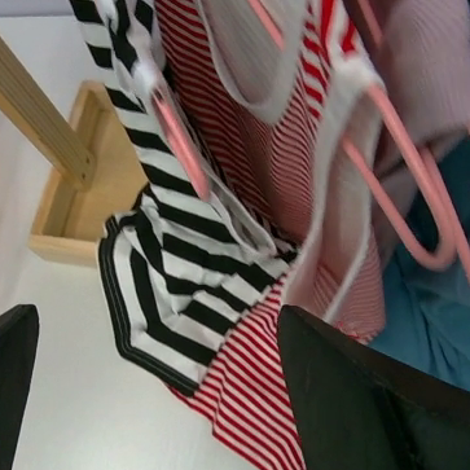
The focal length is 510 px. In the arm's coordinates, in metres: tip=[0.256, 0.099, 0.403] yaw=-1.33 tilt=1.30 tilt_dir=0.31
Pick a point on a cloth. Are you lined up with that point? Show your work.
Cloth: pixel (443, 333)
Going straight down, the gripper lands at: (258, 423)
Offset right in the picture ≈ 0.161 m
Offset up in the picture ≈ 0.059 m
Picture right, in the arm's axes = (cos(yaw), sin(yaw)) = (cos(-1.33), sin(-1.33)) = (0.238, -0.971)
Picture up, in the arm's axes = (-sin(yaw), cos(yaw)) = (0.971, 0.238)
Move = offset right × picture right + offset up × picture up = 0.161 × (0.238, -0.971) + 0.059 × (0.971, 0.238) = (0.096, -0.142) m
New position = tip + move = (0.256, 0.099) + (0.096, -0.142) = (0.352, -0.043) m
Distance to move = √(0.096² + (-0.142)²) = 0.171 m
Lined up (within 0.02 m)? 0.171 ≥ 0.02, so no
